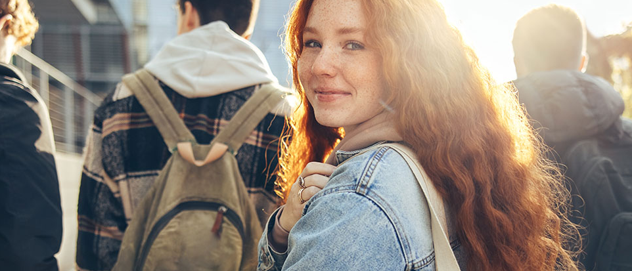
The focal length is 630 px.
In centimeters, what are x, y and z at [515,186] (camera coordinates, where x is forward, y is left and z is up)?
(145, -46, -12)

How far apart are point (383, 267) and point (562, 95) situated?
5.23 feet

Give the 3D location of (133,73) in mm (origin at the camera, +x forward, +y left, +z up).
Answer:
(2518, 738, 250)

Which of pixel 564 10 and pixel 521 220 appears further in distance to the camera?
pixel 564 10

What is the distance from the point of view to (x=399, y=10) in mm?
1435

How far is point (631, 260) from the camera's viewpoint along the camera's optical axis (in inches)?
89.3

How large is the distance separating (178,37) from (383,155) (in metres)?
1.53

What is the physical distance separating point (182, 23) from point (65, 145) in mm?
7020

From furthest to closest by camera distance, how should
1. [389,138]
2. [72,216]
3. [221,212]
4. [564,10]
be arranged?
[72,216], [564,10], [221,212], [389,138]

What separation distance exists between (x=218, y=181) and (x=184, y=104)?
1.25 ft

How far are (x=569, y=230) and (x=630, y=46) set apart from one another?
6038 millimetres

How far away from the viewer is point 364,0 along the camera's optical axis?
145 cm

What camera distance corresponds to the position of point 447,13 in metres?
1.53

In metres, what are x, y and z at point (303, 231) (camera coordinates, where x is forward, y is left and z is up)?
(1.26, 0.02, -0.19)

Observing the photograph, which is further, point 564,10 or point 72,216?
point 72,216

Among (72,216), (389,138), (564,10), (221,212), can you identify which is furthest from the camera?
(72,216)

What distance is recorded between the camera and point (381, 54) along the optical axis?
1445 millimetres

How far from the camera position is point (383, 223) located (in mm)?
1203

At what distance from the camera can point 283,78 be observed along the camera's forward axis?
15.1m

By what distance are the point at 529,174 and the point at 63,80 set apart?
28.9ft

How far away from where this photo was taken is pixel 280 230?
1564 mm

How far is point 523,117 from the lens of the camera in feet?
5.64
